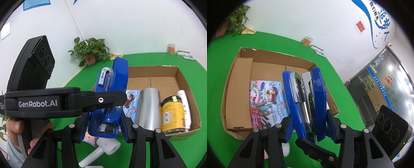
depth to the open brown cardboard box at x=269, y=64: 0.36 m.
farther item, the colourful cartoon-printed flat pack at x=267, y=102 vs the spot at pixel x=346, y=76: The spot at pixel x=346, y=76.
the spot at pixel x=277, y=78 distance to camera: 0.35 m.
farther from camera (the spot at pixel x=355, y=84 vs the spot at pixel x=323, y=126): The spot at pixel x=355, y=84.
range to the spot at pixel x=351, y=50: 1.19 m.
